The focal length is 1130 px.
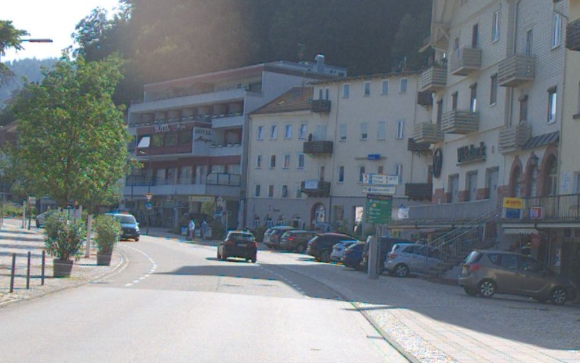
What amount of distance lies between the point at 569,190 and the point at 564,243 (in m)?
2.17

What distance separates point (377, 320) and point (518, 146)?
3078 cm

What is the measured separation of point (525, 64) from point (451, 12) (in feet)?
52.5

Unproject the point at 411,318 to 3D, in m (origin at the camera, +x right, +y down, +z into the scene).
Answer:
(2.86, 3.07, 26.28)

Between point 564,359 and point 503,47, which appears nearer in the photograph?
point 564,359

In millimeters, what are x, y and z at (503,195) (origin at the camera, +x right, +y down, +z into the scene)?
(10932, 690, 57163)

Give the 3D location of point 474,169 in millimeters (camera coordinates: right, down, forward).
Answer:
(10339, -641, 62759)

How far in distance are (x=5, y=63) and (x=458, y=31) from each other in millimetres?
41892

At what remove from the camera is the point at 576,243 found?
46.7 m

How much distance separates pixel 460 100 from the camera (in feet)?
217

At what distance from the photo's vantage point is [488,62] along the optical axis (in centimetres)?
6039

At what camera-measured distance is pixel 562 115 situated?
49.2 meters

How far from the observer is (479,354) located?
1742 centimetres

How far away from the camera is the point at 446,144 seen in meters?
69.4

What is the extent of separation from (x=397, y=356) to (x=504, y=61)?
133ft

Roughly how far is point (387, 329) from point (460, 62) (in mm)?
41607

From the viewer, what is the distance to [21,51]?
28946 millimetres

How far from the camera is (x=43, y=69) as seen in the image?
40342mm

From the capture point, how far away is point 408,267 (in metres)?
52.1
